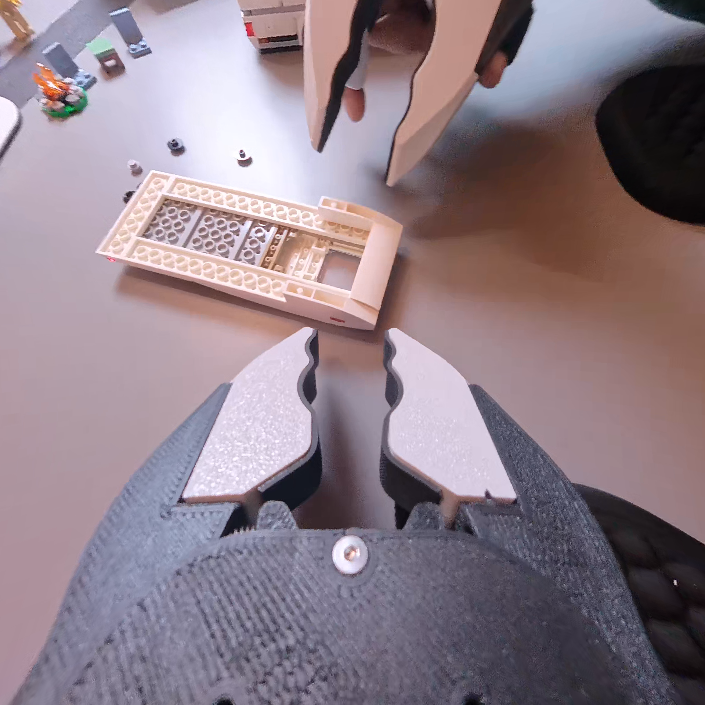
Q: Is the separation between the smooth brown-grey table at (534, 343) and the camera under 0.2 meters?
A: Yes
Q: Depth estimate for the long studded brick assembly at (244, 244), please.
A: I'd estimate 0.174 meters.
Q: Compute the depth of pixel (241, 454) in camera coordinates.
A: That's 0.071 meters.
Q: Depth of pixel (328, 328) minus depth of pixel (273, 471)?
A: My estimate is 0.099 meters.
Q: whether pixel (195, 483) is farther from the viewer than pixel (335, 404)
A: No
Q: Distance between the smooth brown-grey table at (534, 343) and pixel (273, 471) please
A: About 0.156 meters apart.
Q: pixel (377, 62) further than 0.35 meters from cam
A: No
